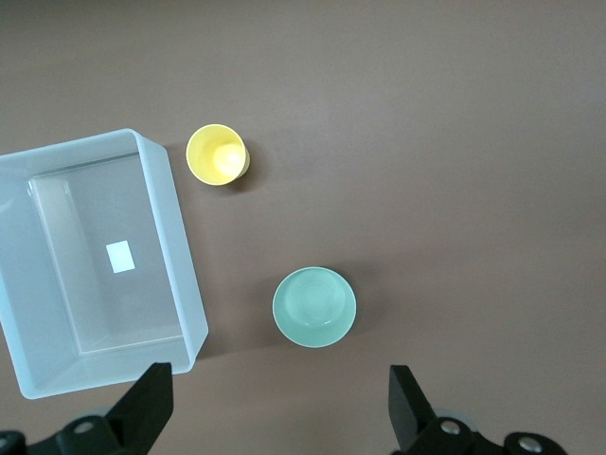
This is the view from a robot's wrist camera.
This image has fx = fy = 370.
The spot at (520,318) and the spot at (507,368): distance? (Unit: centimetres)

8.4

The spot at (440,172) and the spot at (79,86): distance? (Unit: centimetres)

55.3

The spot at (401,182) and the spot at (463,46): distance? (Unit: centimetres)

20.8

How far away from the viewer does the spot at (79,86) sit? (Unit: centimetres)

54.3

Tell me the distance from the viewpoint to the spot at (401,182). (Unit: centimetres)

54.5

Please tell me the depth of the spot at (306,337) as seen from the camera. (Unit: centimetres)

55.5

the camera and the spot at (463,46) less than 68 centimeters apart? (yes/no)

yes

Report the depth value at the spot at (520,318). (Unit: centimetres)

56.5

